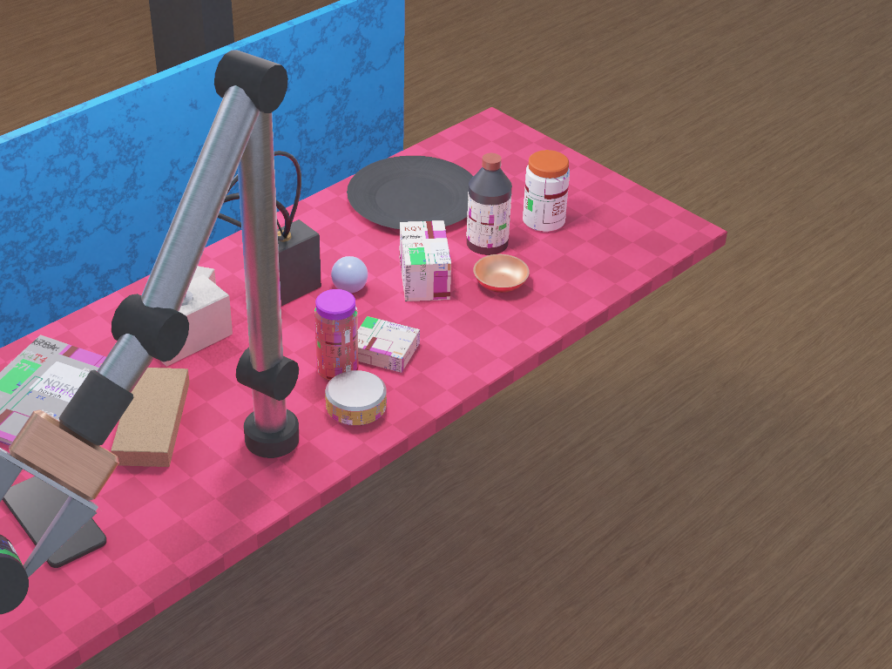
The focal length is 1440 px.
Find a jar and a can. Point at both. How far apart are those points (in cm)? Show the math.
Jar: pixel (335, 333), depth ≈ 200.2 cm
Can: pixel (355, 398), depth ≈ 198.7 cm
Gap across the image ≈ 9.5 cm
Depth gap = 200.2 - 198.7 = 1.5 cm
Total distance = √(gap across the image² + depth gap²) = √(9.5² + 1.5²) = 9.6 cm
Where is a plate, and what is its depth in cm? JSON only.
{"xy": [410, 191], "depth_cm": 244.4}
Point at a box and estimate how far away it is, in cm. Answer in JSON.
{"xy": [152, 418], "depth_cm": 195.6}
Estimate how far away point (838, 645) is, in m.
2.871
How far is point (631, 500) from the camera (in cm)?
316.6
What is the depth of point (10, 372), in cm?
204.7
